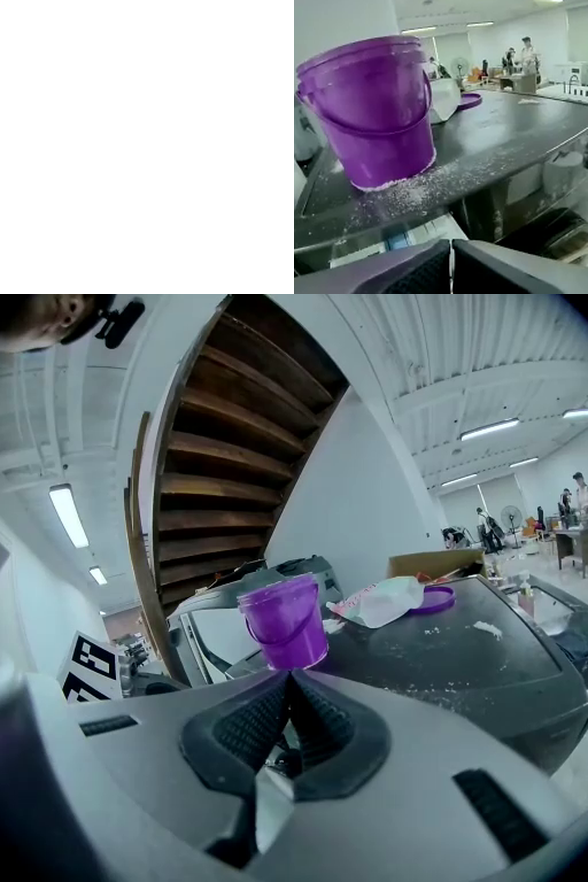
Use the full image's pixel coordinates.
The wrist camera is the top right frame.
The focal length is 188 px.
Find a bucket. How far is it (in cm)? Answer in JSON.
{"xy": [372, 118], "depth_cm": 18.7}
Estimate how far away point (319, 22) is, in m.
1.037
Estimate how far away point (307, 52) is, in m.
1.070
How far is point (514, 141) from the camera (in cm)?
27.2
